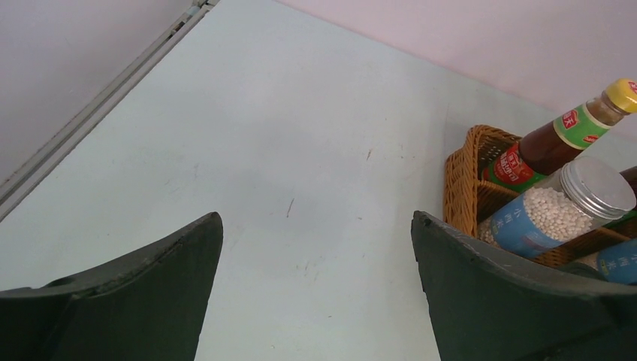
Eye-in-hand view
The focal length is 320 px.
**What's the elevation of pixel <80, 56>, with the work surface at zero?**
roughly 0.021 m

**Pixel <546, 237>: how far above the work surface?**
roughly 0.097 m

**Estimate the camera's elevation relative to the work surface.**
roughly 0.330 m

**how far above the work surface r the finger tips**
roughly 0.197 m

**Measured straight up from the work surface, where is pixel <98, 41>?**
roughly 0.022 m

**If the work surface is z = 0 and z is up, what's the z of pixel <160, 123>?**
roughly 0.000 m

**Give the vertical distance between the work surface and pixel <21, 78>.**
roughly 0.041 m

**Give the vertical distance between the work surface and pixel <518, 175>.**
roughly 0.074 m

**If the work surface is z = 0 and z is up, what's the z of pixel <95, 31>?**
roughly 0.035 m

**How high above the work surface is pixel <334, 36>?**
roughly 0.000 m

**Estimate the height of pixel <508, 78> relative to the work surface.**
roughly 0.026 m

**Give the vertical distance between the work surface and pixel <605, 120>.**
roughly 0.171 m

